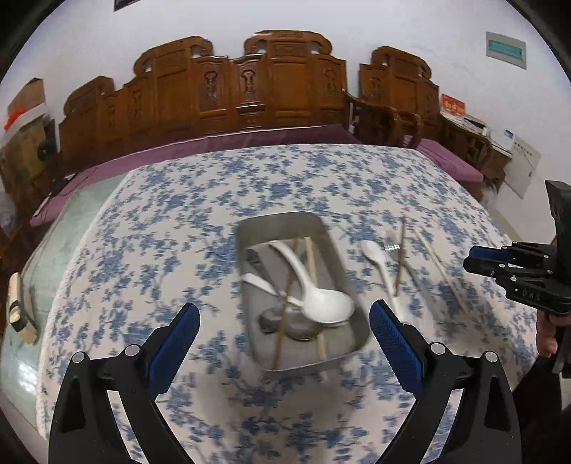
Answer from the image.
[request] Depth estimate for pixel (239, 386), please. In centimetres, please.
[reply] 19.6
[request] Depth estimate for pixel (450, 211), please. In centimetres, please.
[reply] 42.2
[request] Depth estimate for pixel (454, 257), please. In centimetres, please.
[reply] 32.2
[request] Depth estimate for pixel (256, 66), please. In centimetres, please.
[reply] 95.1
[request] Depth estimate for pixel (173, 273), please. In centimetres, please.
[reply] 30.1
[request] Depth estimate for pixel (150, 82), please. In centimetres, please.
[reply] 86.6
